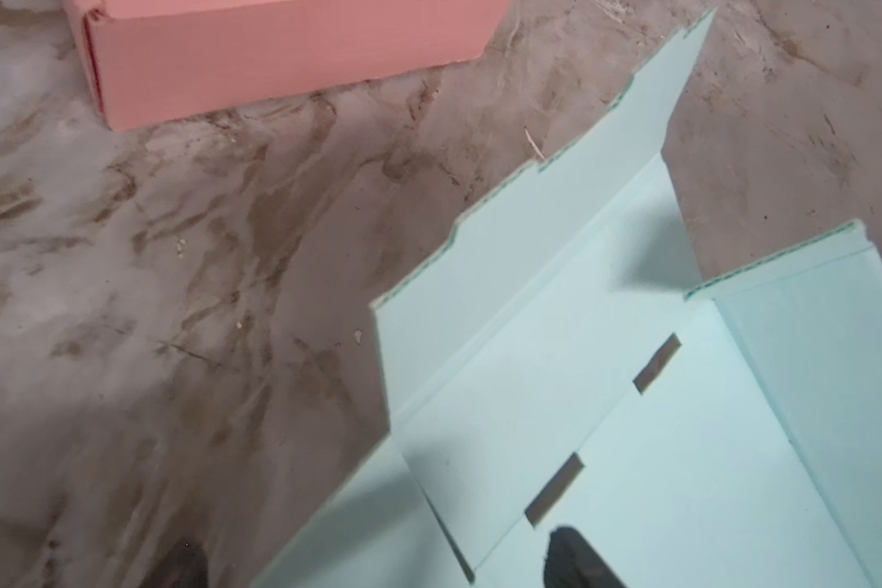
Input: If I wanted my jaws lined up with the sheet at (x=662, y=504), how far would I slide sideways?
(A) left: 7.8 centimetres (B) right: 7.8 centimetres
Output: B
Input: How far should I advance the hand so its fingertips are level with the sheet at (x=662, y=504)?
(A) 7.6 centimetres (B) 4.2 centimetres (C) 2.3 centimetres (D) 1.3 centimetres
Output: B
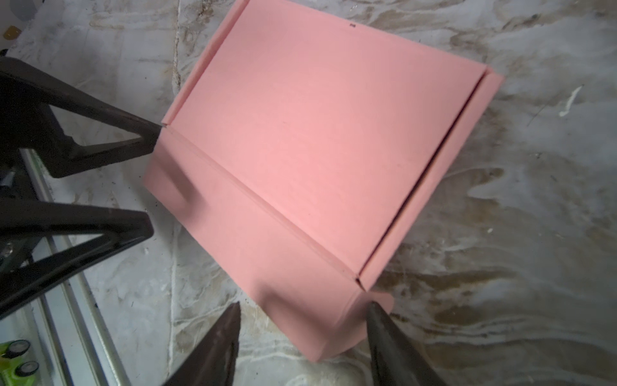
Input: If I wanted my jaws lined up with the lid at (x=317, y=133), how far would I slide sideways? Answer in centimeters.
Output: Right: 0.9 centimetres
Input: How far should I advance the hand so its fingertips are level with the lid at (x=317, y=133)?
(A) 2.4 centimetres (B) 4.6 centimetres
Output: B
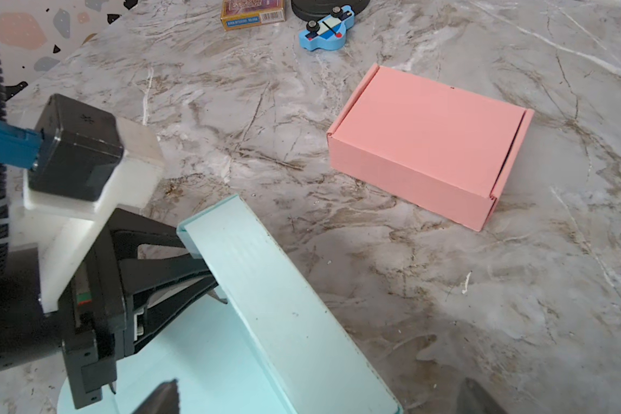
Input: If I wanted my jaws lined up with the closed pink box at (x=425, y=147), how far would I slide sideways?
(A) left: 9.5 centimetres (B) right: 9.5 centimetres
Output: B
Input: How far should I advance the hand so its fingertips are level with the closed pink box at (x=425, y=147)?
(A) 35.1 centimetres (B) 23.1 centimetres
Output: B
